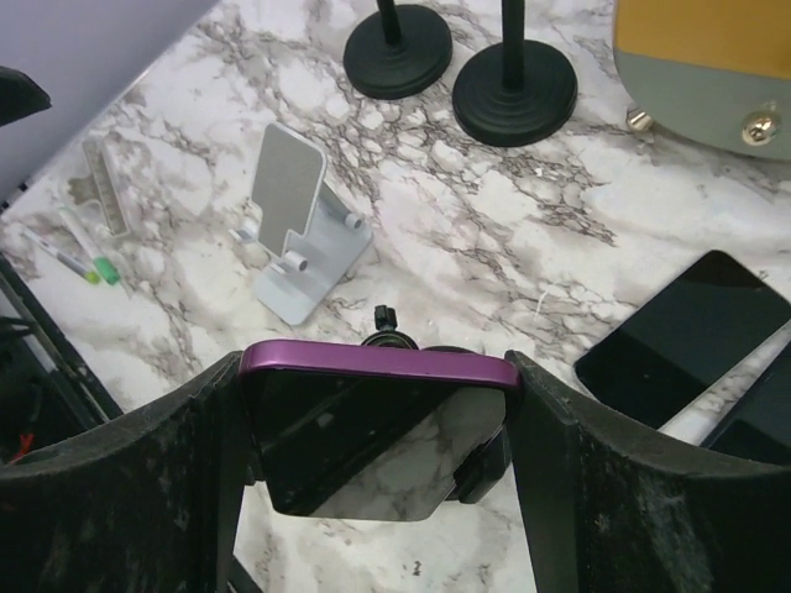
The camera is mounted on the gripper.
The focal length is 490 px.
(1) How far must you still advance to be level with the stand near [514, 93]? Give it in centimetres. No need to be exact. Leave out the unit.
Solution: 34
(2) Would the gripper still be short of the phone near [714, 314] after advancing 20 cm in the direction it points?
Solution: No
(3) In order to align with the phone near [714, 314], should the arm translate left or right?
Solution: right
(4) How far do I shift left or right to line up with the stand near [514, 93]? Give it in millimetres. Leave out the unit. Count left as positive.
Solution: -111
